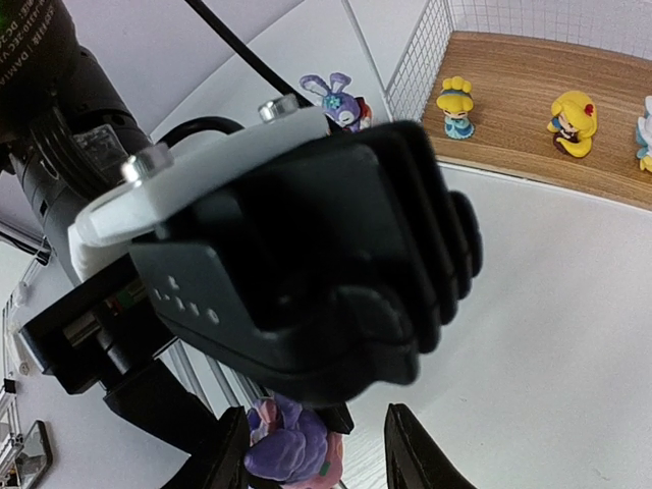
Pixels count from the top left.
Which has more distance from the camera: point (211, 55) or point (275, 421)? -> Ranking point (275, 421) and point (211, 55) by depth, the farther comes out as point (211, 55).
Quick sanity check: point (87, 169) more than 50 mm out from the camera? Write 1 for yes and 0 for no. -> 1
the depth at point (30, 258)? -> From the viewpoint of this photo, point (30, 258) is 593 mm away.
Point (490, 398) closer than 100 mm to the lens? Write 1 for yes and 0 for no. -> 0
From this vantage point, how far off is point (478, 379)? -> By my estimate, point (478, 379) is 216 mm from the camera.
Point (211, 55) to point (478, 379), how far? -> The vector from point (211, 55) to point (478, 379) has a length of 619 mm.
